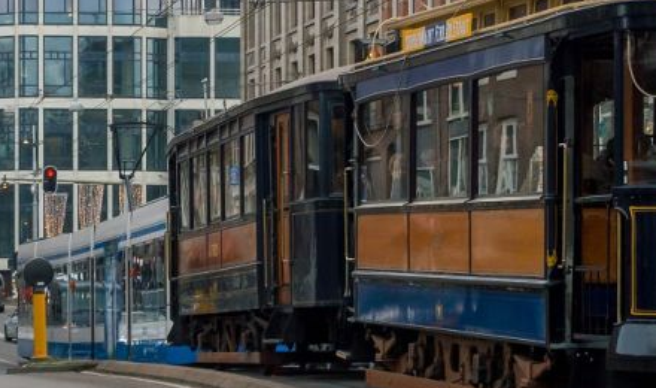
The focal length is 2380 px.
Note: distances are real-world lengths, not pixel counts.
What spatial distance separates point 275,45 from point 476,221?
6207cm

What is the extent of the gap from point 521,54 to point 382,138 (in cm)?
364

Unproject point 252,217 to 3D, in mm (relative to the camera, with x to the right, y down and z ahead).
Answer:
(-810, 248, 25624)

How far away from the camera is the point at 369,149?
791 inches

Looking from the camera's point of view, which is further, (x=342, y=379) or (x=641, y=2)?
(x=342, y=379)

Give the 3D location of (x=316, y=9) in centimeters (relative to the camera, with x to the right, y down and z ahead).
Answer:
(-35, -575, 7410)

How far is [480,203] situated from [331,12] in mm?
55659

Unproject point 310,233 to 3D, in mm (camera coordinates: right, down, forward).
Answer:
(-167, 385, 23203)

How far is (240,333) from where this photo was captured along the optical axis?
27307 mm

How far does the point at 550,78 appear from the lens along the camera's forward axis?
15.6m

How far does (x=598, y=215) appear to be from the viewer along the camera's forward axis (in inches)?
603

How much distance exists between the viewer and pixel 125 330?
40.6m

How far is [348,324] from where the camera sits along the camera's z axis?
2336 centimetres

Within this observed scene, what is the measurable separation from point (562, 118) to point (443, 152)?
2.43 meters

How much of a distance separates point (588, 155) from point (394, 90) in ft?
13.3

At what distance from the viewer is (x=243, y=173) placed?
2608 centimetres

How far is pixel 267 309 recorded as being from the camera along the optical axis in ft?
82.9

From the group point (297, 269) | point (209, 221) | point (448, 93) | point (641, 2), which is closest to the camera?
point (641, 2)

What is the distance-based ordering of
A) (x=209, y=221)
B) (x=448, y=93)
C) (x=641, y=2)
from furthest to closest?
(x=209, y=221)
(x=448, y=93)
(x=641, y=2)

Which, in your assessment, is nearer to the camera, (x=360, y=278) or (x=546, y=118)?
(x=546, y=118)

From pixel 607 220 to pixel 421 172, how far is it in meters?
3.60

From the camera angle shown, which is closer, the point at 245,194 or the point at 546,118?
the point at 546,118

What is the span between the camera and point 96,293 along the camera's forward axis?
145 ft
